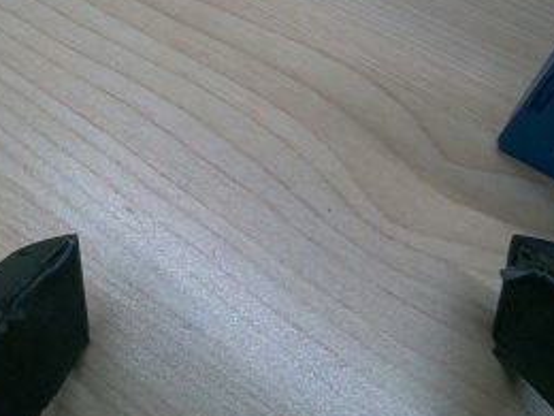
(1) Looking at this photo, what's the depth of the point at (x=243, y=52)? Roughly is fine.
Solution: 14 centimetres
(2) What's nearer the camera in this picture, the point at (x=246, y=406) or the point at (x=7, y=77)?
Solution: the point at (x=246, y=406)
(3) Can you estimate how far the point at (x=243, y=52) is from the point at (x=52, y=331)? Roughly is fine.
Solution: 10 centimetres
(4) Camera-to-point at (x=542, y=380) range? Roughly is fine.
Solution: 8 centimetres
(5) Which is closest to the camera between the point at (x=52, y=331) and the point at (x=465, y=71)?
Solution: the point at (x=52, y=331)
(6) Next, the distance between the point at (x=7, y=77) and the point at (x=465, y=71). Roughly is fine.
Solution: 13 centimetres
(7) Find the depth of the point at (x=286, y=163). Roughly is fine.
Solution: 12 centimetres
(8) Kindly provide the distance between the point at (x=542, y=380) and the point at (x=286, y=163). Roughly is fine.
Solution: 7 centimetres
